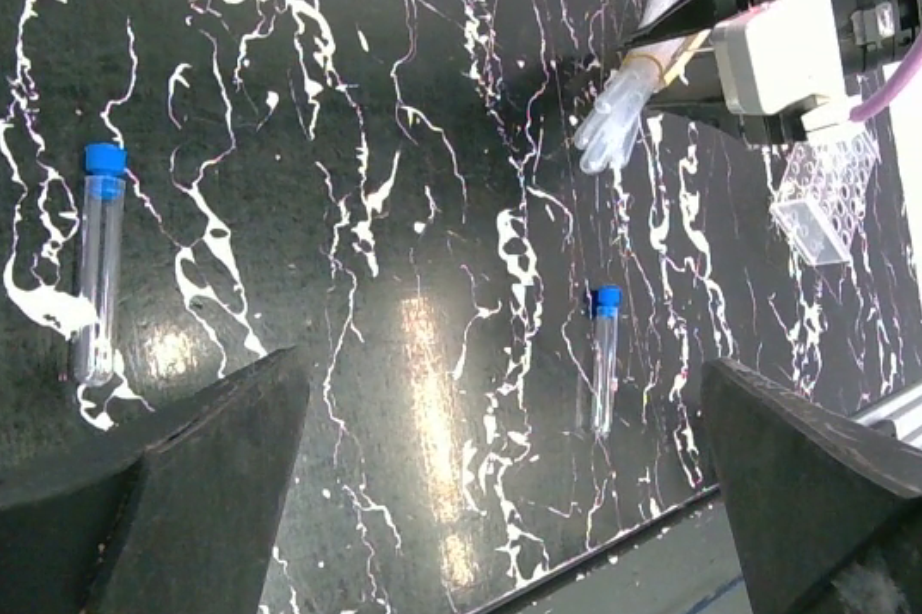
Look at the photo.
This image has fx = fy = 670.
[INFO] the blue cap @ column 105, row 160 distance along gripper axis: 10.8cm
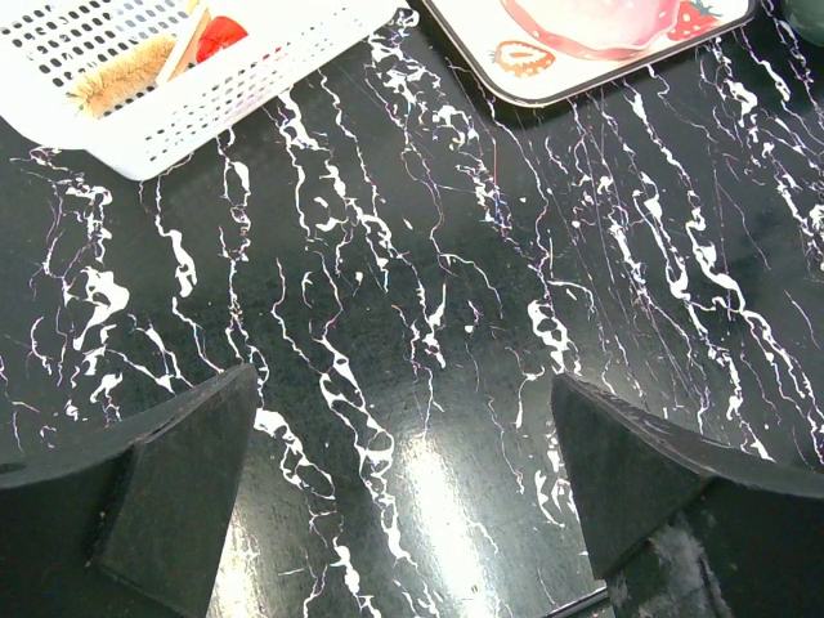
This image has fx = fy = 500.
[INFO] the white basket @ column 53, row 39 distance along gripper axis: 33.2cm
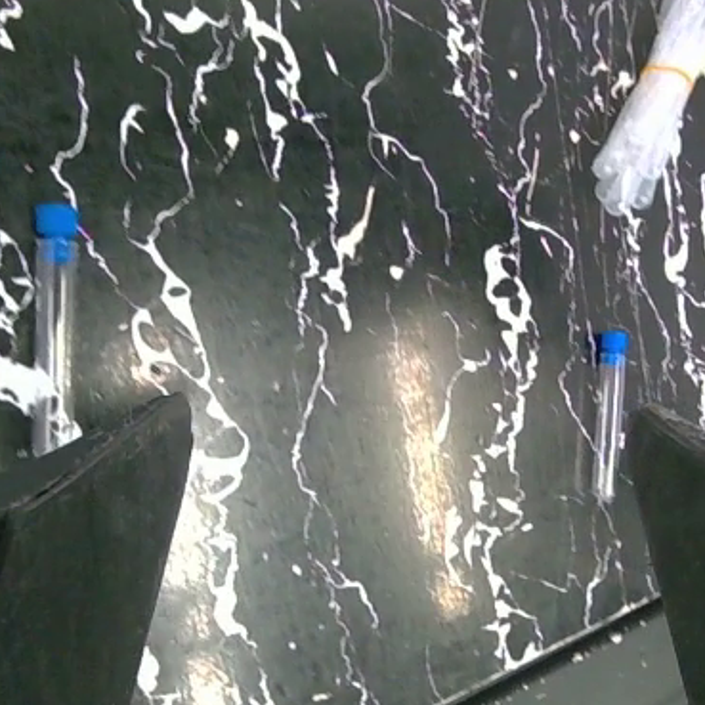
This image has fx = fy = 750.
[INFO] the blue cap @ column 56, row 216 distance along gripper axis: 10.7cm
